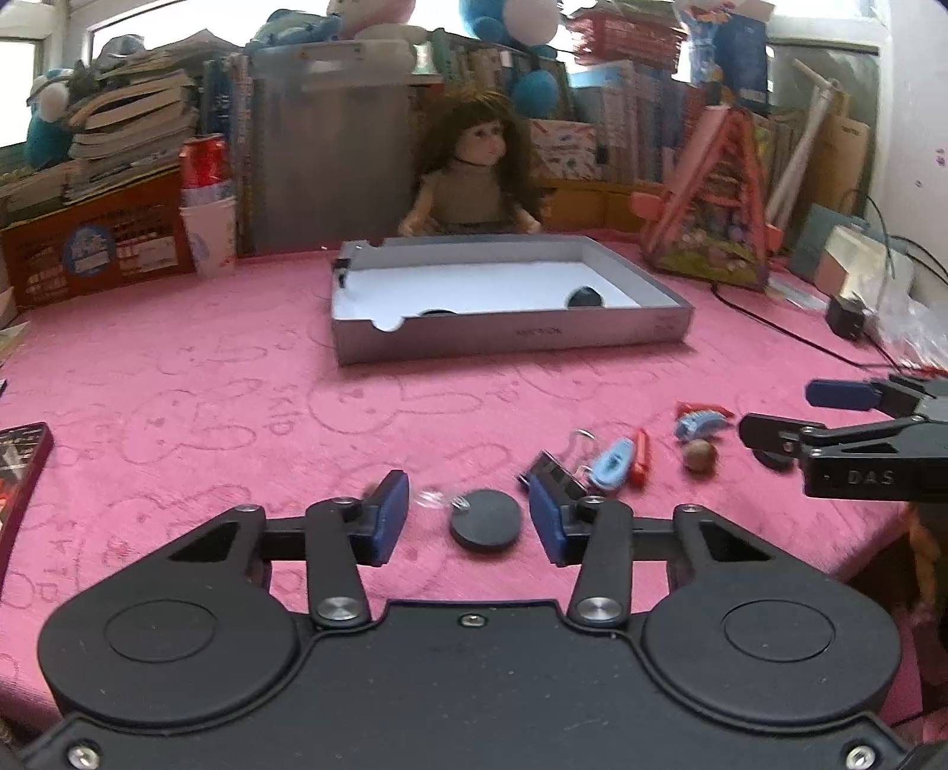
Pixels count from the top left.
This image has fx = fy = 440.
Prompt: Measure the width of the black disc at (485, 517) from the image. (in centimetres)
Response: 3.2

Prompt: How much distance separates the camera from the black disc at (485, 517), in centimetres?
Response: 19.3

